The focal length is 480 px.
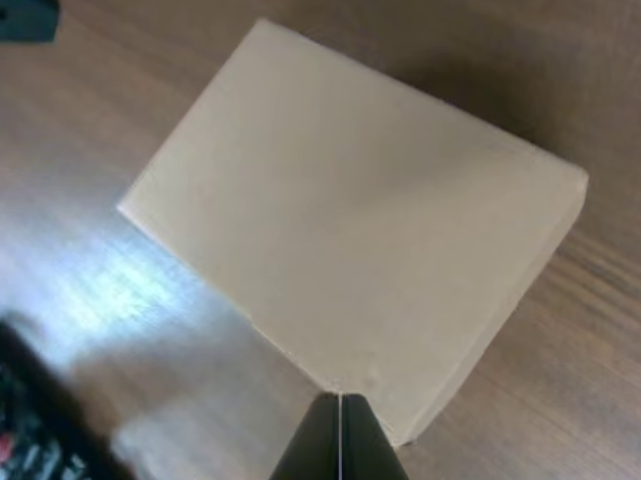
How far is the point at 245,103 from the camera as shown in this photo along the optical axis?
0.890ft

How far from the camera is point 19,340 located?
0.50 m

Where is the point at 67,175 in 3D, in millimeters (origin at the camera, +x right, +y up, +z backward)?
(-257, 65, -496)

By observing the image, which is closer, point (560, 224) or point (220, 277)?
point (560, 224)

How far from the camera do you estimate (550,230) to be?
0.629 feet

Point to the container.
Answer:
(347, 226)

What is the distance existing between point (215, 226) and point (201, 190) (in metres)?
0.02

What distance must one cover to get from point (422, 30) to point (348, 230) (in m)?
0.19

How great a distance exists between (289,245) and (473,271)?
0.305 ft

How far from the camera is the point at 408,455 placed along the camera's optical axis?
307 millimetres

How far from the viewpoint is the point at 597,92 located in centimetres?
28.1

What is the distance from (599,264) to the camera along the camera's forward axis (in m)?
0.27

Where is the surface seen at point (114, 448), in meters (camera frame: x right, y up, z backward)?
(-0.180, -0.183, -0.425)

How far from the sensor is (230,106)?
0.28 metres

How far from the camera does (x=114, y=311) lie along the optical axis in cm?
44.4

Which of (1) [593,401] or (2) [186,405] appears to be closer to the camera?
(1) [593,401]

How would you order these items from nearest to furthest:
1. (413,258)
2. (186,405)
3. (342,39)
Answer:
1. (413,258)
2. (342,39)
3. (186,405)

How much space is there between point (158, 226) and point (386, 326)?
0.504ft
